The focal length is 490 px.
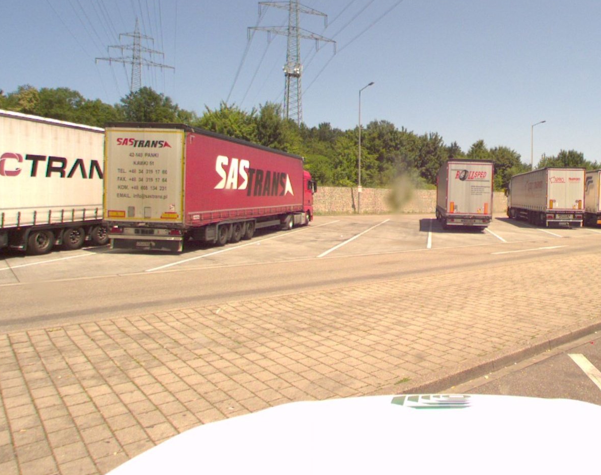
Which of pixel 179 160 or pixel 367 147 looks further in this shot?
pixel 367 147

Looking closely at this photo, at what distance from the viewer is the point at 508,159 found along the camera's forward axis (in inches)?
2567

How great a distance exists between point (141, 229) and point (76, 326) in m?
10.7

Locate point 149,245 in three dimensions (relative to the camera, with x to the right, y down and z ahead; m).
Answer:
(-4.39, 0.22, 17.03)

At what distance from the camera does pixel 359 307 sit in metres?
6.99

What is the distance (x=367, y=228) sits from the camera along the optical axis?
95.8 ft

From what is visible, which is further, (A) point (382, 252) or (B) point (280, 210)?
(B) point (280, 210)

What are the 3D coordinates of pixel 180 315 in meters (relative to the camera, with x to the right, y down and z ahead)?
(-1.42, 0.97, 6.96)

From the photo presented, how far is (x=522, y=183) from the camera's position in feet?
121

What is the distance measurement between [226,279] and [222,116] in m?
37.5

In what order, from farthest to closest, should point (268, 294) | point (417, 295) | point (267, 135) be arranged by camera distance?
point (267, 135)
point (268, 294)
point (417, 295)

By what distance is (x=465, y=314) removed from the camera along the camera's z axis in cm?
613

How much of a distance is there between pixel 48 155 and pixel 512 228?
24.4 meters

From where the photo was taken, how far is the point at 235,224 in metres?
20.4

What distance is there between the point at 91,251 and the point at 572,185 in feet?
85.7

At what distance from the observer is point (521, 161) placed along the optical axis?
67711mm

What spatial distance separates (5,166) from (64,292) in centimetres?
690

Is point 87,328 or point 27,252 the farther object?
point 27,252

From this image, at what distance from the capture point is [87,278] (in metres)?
12.8

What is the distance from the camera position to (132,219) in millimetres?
16912

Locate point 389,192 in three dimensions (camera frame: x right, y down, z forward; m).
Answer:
(9.66, -4.69, 51.17)

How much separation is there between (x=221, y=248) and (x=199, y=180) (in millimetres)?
3046

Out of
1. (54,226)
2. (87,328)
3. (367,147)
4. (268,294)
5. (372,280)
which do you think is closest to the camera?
(87,328)
